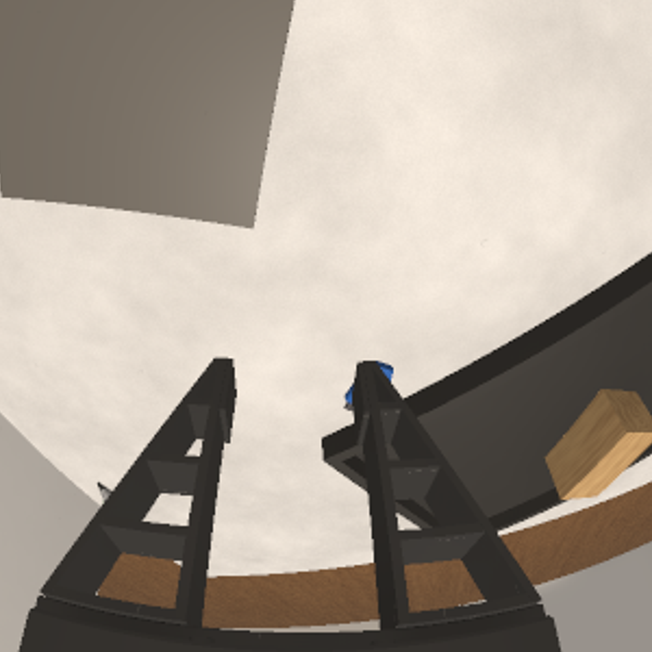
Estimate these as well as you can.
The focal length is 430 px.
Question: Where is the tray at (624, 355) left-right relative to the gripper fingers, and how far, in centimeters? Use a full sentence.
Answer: The lateral move that lines the hand up with the tray at (624, 355) is 18.7 centimeters right.

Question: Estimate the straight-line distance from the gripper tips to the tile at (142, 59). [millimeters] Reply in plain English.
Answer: Straight-line range from the fingertips to the tile at (142, 59): 120 millimeters.

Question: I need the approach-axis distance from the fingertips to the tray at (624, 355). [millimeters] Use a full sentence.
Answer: Counting only the direction the gripper points, the tray at (624, 355) is ahead of the jaw tips by 40 millimeters.

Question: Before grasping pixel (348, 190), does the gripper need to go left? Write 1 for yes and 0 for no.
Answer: 0

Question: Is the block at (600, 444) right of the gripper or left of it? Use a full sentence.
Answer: The block at (600, 444) is positioned to the gripper's right.

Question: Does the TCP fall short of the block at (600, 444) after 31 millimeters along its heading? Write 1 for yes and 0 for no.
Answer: 0

